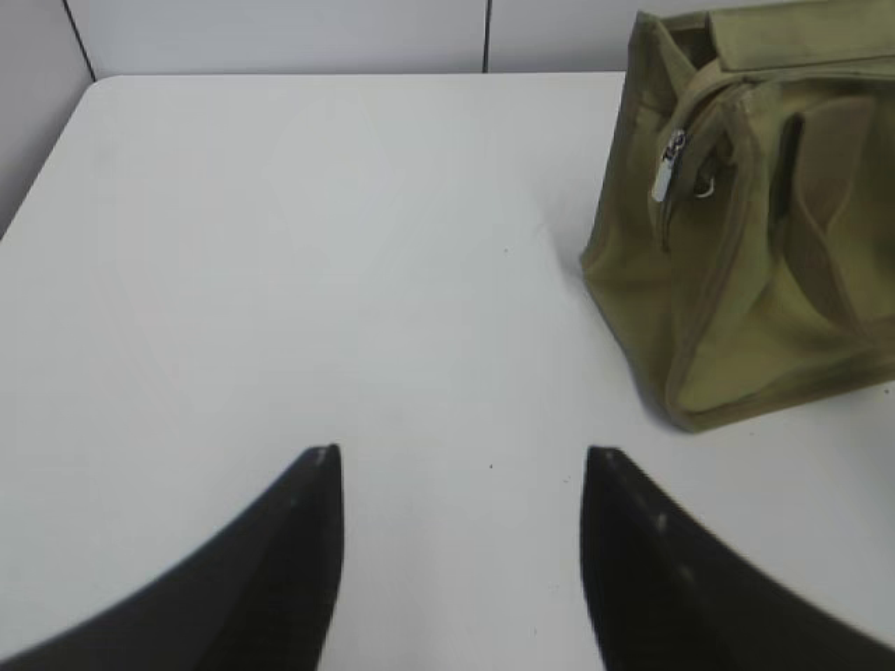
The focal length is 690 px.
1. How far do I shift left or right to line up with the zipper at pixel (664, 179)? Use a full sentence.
Measured left/right from the fingertips, the zipper at pixel (664, 179) sits 4.3 in right.
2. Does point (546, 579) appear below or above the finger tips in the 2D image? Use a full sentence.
In the 2D image, point (546, 579) is below the finger tips.
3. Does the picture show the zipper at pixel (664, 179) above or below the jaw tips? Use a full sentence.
The zipper at pixel (664, 179) appears above the jaw tips in the picture.
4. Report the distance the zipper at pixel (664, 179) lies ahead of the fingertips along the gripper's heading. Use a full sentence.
In the gripper's forward direction, the gap from the tips to the zipper at pixel (664, 179) measures 10.4 in.
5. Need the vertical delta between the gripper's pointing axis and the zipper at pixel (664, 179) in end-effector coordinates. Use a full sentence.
On the wrist cam picture, the zipper at pixel (664, 179) is away from where the fingers aim, vertically, by 0.3 in up.
